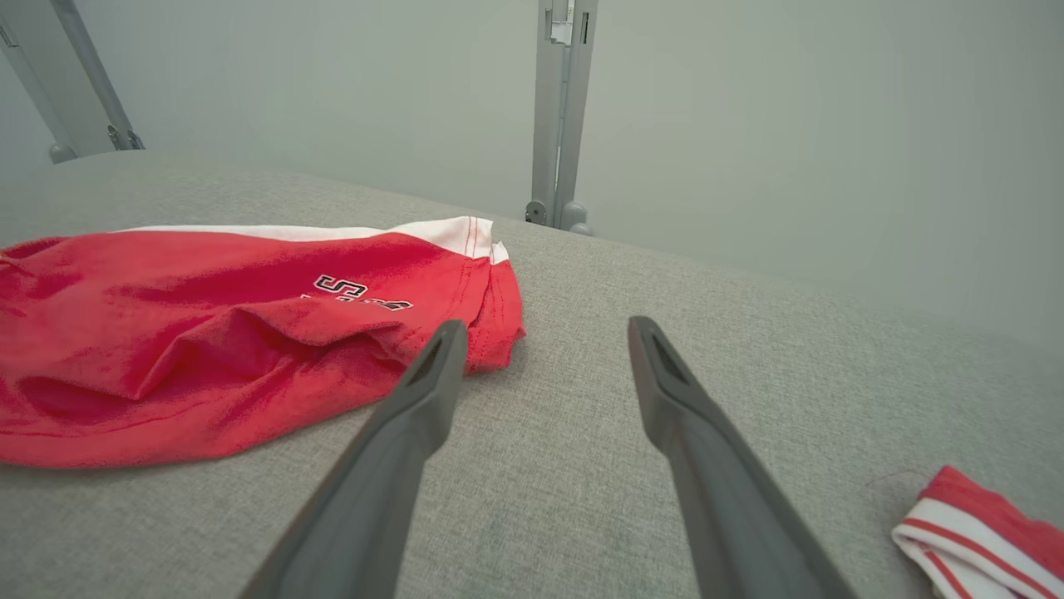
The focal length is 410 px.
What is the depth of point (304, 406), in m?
0.18
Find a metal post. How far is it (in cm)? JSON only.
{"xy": [562, 109], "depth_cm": 60.2}
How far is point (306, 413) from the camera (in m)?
0.18
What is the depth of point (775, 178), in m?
0.56
